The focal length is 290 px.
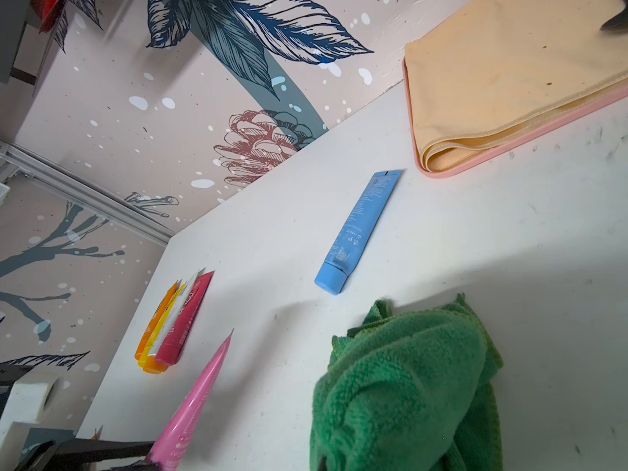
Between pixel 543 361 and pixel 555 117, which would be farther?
pixel 555 117

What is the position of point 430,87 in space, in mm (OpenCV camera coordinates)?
(146, -172, 336)

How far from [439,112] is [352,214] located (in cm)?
14.5

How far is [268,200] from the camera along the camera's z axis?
534 millimetres

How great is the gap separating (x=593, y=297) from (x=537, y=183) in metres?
0.089

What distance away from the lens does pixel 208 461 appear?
326mm

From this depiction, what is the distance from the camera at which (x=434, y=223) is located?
255 millimetres

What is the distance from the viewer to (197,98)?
57.0 cm

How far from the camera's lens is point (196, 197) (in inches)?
30.96

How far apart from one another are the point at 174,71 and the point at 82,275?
0.535 meters

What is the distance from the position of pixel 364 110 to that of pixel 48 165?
78.9cm

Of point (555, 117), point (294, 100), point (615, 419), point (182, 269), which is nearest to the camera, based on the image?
point (615, 419)

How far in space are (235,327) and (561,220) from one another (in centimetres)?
38.4

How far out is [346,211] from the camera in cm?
35.8

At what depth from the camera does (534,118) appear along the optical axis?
220 mm

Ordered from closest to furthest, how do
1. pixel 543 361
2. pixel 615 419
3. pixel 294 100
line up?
pixel 615 419 → pixel 543 361 → pixel 294 100

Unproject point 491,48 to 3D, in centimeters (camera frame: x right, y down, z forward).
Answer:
(20.0, -19.7, 29.4)

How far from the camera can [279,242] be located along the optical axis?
437 millimetres

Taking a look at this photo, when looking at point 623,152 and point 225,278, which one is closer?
point 623,152

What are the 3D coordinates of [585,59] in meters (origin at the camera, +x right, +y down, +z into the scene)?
(0.230, -0.139, 0.211)

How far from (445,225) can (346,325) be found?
0.417ft

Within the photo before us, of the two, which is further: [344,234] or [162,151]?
[162,151]

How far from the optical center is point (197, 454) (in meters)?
0.345
